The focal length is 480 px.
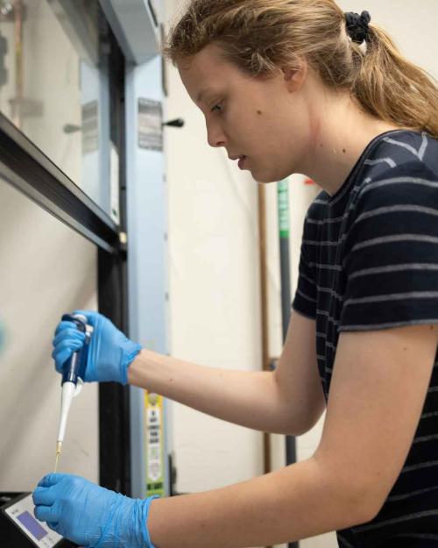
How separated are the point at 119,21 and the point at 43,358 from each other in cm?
78

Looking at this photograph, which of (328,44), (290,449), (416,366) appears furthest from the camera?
(290,449)

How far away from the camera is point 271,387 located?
93 cm

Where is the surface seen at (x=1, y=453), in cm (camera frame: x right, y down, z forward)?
(-47, 39, 104)

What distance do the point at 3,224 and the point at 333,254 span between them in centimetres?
69

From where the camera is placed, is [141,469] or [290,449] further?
[290,449]

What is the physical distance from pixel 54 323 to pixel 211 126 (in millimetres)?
628

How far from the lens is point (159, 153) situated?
1321 mm

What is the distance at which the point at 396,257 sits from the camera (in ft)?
1.75

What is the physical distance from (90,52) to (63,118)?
279mm

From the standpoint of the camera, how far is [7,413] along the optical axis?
1.05 meters

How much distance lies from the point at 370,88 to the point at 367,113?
34 mm

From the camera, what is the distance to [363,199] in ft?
1.90

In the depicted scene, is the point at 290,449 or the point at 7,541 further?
the point at 290,449

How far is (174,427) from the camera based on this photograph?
5.37ft

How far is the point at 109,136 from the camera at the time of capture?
126 centimetres

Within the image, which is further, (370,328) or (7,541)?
(7,541)

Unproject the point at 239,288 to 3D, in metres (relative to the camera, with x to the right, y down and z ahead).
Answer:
(0.07, 0.05, 1.68)

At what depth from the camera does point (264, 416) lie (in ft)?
3.03

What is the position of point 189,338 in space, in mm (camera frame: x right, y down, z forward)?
(-101, 224, 1673)

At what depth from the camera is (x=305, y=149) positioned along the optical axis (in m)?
0.70

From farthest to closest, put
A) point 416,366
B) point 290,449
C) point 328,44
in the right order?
point 290,449 > point 328,44 > point 416,366

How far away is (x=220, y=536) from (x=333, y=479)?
0.16m
